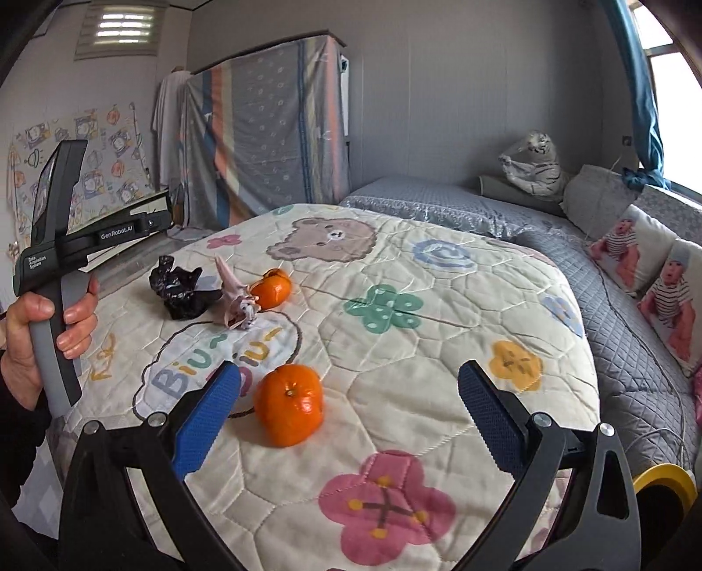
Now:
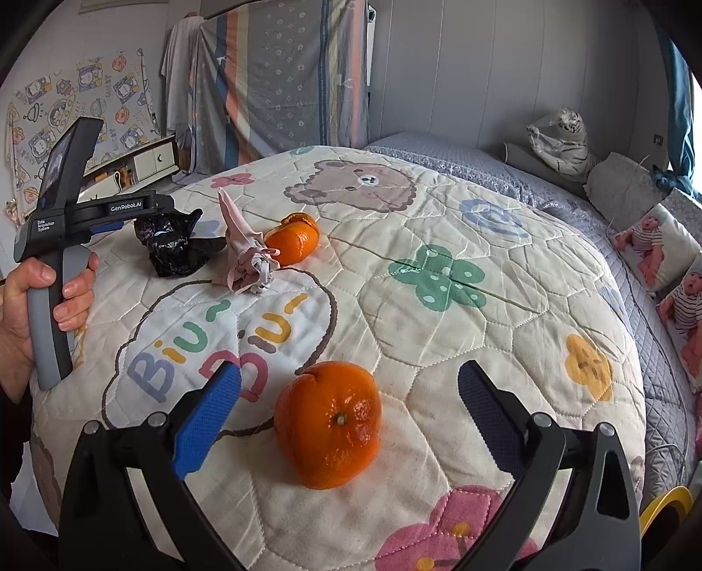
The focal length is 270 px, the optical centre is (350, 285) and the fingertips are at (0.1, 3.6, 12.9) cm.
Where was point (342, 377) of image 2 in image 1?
[294, 371]
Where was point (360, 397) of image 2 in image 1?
[305, 383]
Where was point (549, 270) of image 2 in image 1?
[487, 291]
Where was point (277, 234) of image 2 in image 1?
[259, 285]
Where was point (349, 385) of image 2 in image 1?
[299, 376]
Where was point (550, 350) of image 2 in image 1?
[475, 354]
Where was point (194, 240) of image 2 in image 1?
[197, 292]
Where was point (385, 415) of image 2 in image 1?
[330, 402]
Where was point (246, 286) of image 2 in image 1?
[237, 323]
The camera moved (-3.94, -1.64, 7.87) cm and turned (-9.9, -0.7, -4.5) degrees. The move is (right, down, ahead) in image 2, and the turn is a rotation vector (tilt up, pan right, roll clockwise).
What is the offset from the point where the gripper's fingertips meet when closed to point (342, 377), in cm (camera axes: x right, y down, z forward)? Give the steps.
Match in image 1: (294, 371)
Lens distortion: small
With the camera's turn undone = (294, 371) rotated by (9.9, 0.7, 4.5) degrees = (295, 317)
Shift in y = 317 − 377 = -60 px
Pixels from centre = 317 − 285 = 32 px
Depth = (focal length × move down − pixels from centre × move ahead) ÷ shift = (270 × (-1.64) − 32 × 7.87) ÷ (-60) = (-442.8 − 251.84) ÷ (-60) = -694.64 ÷ (-60) = 11.6 cm
Right of the camera ≈ -0.4 cm
Down from the camera ≈ 4.1 cm
From the fingertips = (right, down, depth) − fingertips = (-0.4, 4.1, 11.6) − (0.1, 3.6, 12.9) = (-0.5, 0.5, -1.3) cm
If I closed now, would that point be between the fingertips? yes
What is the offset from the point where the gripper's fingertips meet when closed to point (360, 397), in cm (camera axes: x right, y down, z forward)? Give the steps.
Match in image 1: (305, 383)
Lens distortion: small
With the camera's turn undone = (305, 383) rotated by (9.9, 0.7, 4.5) degrees = (305, 329)
Shift in y = 329 − 397 = -68 px
Pixels from centre = 329 − 285 = 44 px
Depth = (focal length × move down − pixels from centre × move ahead) ÷ shift = (270 × (-1.64) − 44 × 7.87) ÷ (-68) = (-442.8 − 346.28) ÷ (-68) = -789.08 ÷ (-68) = 11.6 cm
Right of the camera ≈ 0.5 cm
Down from the camera ≈ 5.1 cm
From the fingertips = (right, down, depth) − fingertips = (0.5, 5.1, 11.6) − (0.1, 3.6, 12.9) = (0.4, 1.5, -1.3) cm
If I closed now, would that point be between the fingertips? maybe
